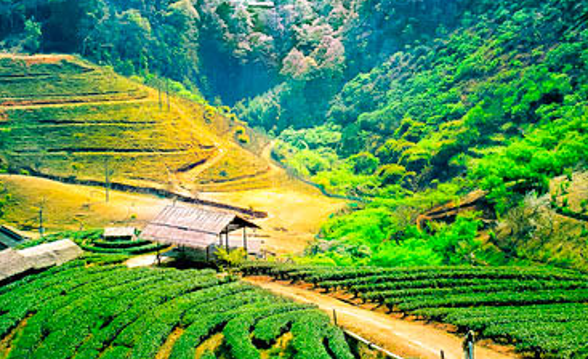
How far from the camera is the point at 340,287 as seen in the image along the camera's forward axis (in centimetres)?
3814

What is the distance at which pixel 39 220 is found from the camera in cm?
7591

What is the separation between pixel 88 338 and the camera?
93.9ft

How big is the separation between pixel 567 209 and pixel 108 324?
3684 cm

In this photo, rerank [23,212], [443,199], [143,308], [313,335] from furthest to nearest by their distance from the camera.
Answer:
[23,212], [443,199], [143,308], [313,335]

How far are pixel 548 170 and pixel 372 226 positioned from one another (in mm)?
18726

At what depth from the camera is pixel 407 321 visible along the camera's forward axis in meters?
30.9

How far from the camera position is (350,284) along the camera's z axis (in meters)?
38.0

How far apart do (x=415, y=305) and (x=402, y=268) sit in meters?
9.67

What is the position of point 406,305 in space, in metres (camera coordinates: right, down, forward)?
(6.63, 7.18, 32.35)

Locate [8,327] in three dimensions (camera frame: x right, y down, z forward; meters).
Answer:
(-14.95, 7.62, 29.98)

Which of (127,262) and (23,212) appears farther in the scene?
(23,212)

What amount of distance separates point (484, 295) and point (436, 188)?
36.2 metres

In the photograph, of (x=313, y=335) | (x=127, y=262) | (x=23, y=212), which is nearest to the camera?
(x=313, y=335)

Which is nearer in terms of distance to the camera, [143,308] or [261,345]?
[261,345]

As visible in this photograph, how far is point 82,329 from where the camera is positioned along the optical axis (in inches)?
1153

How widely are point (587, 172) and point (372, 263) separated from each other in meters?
21.3

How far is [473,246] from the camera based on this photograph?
49978mm

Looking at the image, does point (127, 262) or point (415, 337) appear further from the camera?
point (127, 262)

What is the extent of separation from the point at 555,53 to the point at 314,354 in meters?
66.8

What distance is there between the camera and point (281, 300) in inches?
1316

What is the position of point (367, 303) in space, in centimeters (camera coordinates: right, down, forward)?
(469, 757, 3464)

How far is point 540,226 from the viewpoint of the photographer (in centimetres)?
4636
